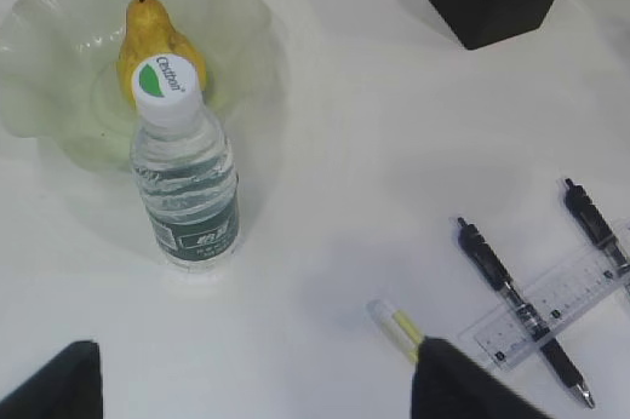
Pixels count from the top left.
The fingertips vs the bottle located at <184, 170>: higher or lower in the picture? The fingertips are lower in the picture.
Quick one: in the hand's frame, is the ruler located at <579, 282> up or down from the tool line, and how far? The gripper should go 11.0 cm down.
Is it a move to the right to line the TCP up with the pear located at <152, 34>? no
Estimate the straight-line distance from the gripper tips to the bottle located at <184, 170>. 20.6 cm from the fingertips.
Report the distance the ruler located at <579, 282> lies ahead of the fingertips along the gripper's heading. 26.8 cm in the pointing direction.
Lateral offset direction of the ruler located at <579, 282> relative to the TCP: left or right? Right, I think.
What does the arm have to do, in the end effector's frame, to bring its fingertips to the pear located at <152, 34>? Shift 7.1 cm left, 4.7 cm up and 34.8 cm forward.
